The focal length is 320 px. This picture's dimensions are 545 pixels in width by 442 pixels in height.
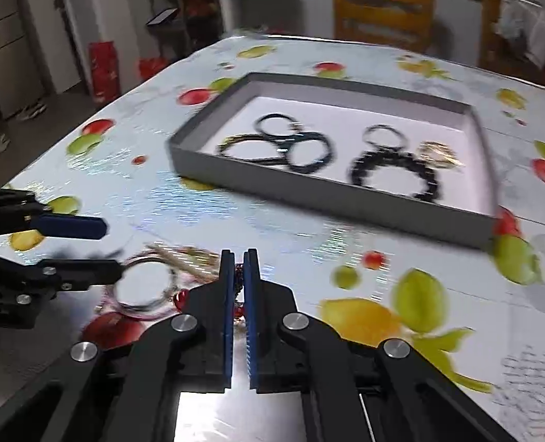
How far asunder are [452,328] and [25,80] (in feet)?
12.123

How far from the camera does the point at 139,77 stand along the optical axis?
90.05 inches

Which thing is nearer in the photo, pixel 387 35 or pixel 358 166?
pixel 358 166

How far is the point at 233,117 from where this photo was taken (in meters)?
0.373

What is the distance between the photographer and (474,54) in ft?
3.262

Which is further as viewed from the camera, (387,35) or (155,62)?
(155,62)

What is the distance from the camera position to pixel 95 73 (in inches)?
74.99

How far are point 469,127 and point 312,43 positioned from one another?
1.339 feet

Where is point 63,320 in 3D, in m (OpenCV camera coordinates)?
(-0.150, 0.079, 0.191)

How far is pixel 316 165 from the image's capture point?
297 millimetres

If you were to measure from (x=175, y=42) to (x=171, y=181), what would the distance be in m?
2.585

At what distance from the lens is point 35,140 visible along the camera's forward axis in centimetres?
190.9

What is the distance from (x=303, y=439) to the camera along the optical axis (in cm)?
14.3

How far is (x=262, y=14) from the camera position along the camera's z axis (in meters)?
1.304

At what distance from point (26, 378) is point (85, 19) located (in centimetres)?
261.0

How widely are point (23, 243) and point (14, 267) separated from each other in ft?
0.489

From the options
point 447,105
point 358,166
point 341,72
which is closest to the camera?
point 358,166

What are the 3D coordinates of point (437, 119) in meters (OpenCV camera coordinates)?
(0.204, -0.116, 0.338)

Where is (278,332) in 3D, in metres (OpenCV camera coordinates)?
(0.002, 0.030, 0.083)

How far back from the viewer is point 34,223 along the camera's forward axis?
0.182m

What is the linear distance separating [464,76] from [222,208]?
512mm

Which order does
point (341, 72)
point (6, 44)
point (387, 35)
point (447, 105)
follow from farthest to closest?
point (6, 44), point (387, 35), point (341, 72), point (447, 105)

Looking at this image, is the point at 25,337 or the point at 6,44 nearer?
the point at 25,337
